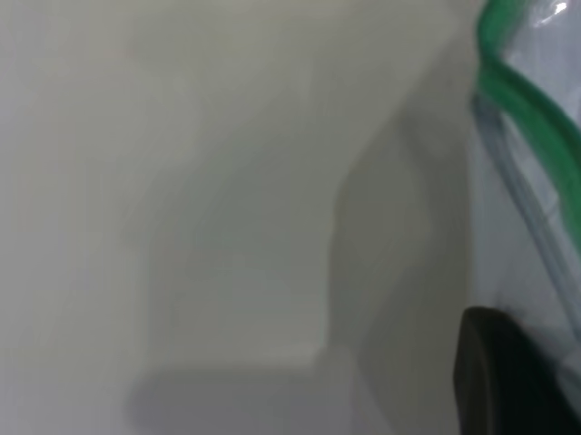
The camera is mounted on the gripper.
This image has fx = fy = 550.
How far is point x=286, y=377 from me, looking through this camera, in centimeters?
24.2 centimeters.

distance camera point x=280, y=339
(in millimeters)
246 millimeters.

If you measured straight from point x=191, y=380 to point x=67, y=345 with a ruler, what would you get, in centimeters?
5.4 centimeters.

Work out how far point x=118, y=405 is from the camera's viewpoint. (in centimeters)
23.3 centimeters.

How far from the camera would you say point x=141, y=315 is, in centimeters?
24.4 centimeters.

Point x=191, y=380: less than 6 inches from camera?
No.

